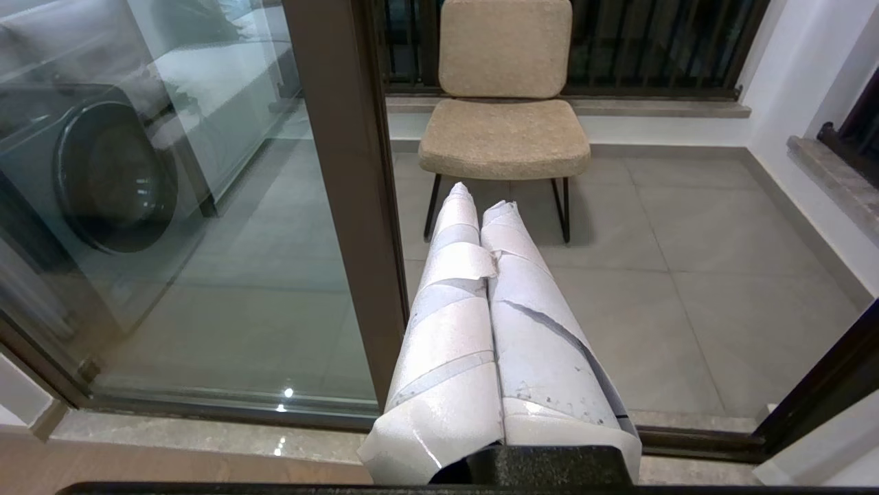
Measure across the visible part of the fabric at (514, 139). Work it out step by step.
Actual size ≈ 63.5 cm
Edge pixels: (422, 139), (587, 140)
Size in the image = sqrt((587 - 422)^2 + (140 - 139)^2) = 165 px
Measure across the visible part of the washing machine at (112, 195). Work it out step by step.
Actual size ≈ 39.8 cm
Edge pixels: (28, 85), (175, 277)
Size in the image = sqrt((175 - 28)^2 + (277 - 85)^2) = 242 px
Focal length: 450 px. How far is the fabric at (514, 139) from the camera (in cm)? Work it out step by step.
Distance = focal length * actual size / size in the image = 450 * 63.5 / 165 = 173.2 cm
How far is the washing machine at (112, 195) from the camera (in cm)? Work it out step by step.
Distance = focal length * actual size / size in the image = 450 * 39.8 / 242 = 74.0 cm
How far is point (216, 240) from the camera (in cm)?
83.0
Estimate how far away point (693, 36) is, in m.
2.076
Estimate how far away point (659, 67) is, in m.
2.191
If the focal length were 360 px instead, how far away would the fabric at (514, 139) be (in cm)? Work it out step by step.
Distance = focal length * actual size / size in the image = 360 * 63.5 / 165 = 138.5 cm
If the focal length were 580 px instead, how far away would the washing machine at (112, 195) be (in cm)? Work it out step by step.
Distance = focal length * actual size / size in the image = 580 * 39.8 / 242 = 95.4 cm
